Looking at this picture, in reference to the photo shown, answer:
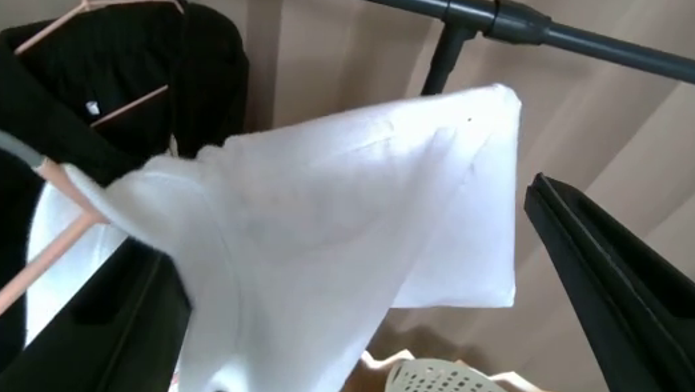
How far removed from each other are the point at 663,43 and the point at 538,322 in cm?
76.1

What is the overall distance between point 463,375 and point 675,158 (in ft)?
2.30

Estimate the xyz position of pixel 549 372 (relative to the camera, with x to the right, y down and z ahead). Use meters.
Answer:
(0.633, 0.552, 1.339)

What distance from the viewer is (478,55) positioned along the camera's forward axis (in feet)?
2.29

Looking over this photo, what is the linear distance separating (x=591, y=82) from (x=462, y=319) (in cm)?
72.2

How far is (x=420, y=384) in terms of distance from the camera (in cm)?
116.3

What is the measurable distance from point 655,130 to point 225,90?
67.8 cm

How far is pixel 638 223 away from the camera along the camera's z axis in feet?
2.80

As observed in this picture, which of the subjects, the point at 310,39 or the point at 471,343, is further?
the point at 471,343

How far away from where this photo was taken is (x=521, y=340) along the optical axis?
4.024 feet

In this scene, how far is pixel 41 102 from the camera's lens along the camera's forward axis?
410 mm

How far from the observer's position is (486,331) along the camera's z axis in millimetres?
1213

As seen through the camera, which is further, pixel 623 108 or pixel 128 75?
pixel 623 108

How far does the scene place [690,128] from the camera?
0.69m

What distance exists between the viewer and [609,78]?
66.1 centimetres

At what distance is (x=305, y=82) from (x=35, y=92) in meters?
0.39

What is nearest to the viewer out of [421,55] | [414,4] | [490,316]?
[414,4]

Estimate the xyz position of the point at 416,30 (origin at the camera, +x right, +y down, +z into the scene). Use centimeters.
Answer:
(9.9, -23.6, 62.3)

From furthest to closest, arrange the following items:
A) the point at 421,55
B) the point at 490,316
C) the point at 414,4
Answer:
the point at 490,316
the point at 421,55
the point at 414,4

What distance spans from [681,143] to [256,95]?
705 millimetres

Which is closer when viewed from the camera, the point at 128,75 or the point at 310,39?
the point at 128,75

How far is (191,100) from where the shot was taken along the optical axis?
595 mm

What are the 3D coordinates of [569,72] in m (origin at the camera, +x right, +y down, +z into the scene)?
(0.334, -0.185, 0.654)
